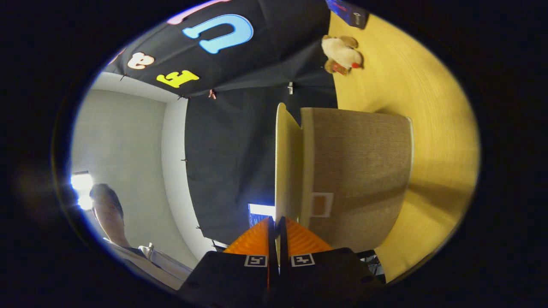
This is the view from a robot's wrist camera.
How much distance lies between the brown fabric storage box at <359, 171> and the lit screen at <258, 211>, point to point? 935 millimeters
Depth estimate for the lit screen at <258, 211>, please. 954 millimeters
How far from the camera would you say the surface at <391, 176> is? 147 millimeters
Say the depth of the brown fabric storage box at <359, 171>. 155 millimeters
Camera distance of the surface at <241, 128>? 1050 millimeters
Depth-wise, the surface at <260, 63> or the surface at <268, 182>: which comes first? The surface at <260, 63>
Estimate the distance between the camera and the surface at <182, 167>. 1405 millimeters
